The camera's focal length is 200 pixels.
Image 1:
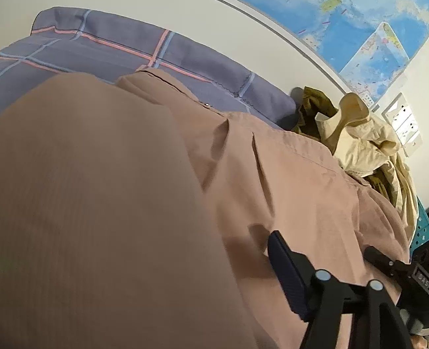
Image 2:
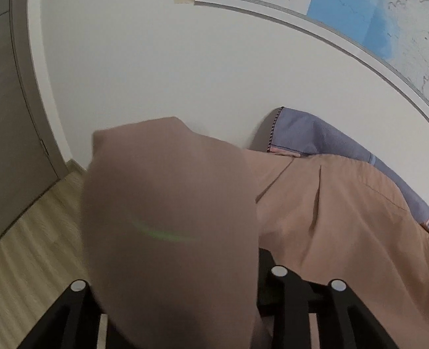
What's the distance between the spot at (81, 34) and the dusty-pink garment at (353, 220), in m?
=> Best guess: 0.664 metres.
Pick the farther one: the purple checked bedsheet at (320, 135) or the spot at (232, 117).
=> The spot at (232, 117) is more distant.
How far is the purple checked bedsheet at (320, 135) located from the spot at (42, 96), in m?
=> roughly 0.998 metres
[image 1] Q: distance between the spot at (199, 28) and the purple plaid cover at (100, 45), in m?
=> Approximately 0.172 metres.
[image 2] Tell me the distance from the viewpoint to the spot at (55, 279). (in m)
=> It's 0.578 metres away.
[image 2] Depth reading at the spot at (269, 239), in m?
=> 0.133 metres or so.
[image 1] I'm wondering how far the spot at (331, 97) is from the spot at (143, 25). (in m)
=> About 0.398 metres.
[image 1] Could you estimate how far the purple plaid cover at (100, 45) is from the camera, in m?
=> The camera is 0.247 metres from the purple plaid cover at (100, 45).
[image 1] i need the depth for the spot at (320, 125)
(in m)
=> 0.308 metres.
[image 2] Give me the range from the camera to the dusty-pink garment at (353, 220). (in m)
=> The depth is 0.148 metres.
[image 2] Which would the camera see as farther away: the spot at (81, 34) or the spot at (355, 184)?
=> The spot at (81, 34) is the more distant one.
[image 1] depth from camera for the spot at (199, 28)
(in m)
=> Approximately 0.288 metres.
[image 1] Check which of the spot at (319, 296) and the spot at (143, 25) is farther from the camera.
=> The spot at (143, 25), by depth.
